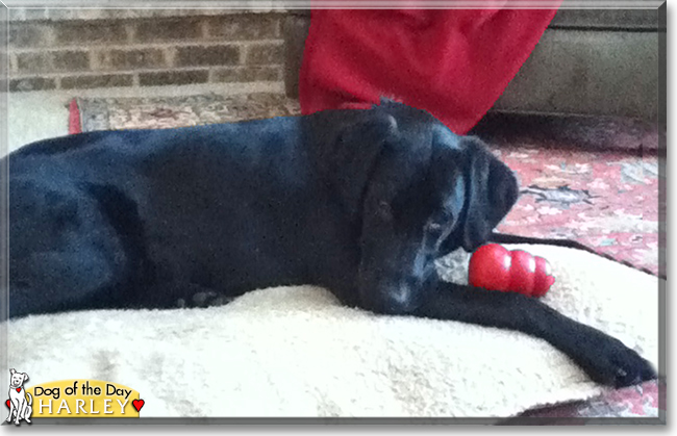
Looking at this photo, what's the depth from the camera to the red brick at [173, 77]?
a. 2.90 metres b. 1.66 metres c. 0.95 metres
a.

